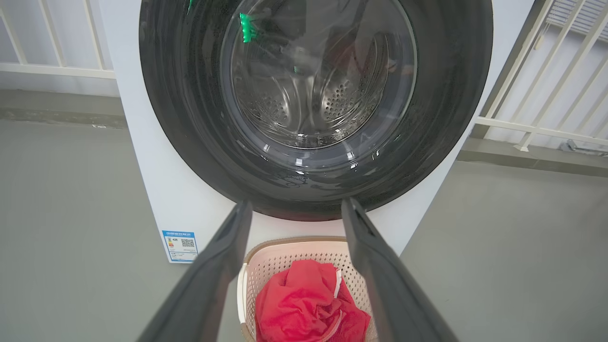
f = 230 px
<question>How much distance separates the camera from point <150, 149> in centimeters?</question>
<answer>37.0</answer>
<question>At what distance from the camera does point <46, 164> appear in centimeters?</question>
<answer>75.4</answer>
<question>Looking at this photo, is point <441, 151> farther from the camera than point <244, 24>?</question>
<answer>yes</answer>
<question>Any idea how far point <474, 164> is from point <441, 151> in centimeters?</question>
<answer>107.9</answer>
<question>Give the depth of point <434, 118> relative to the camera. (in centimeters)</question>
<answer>34.8</answer>
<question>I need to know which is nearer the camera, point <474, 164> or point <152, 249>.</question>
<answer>point <152, 249></answer>
